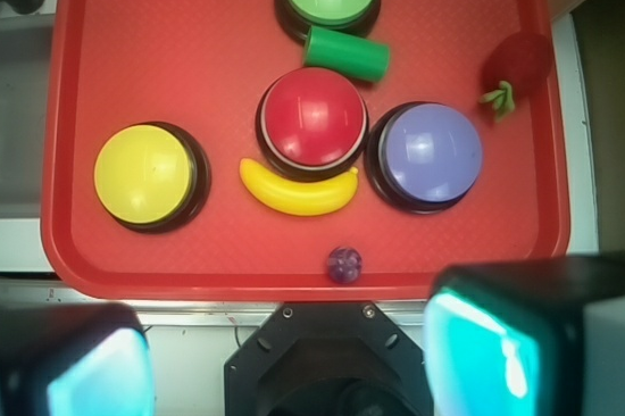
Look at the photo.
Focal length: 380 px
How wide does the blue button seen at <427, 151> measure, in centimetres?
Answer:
about 7.4 cm
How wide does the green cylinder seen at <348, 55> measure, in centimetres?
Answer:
about 2.7 cm
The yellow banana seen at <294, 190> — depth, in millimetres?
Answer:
about 268 mm
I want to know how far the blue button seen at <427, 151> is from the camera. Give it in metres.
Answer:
about 0.259 m
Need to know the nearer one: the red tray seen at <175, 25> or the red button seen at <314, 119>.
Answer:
the red button
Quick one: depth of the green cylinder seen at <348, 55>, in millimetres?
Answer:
about 269 mm
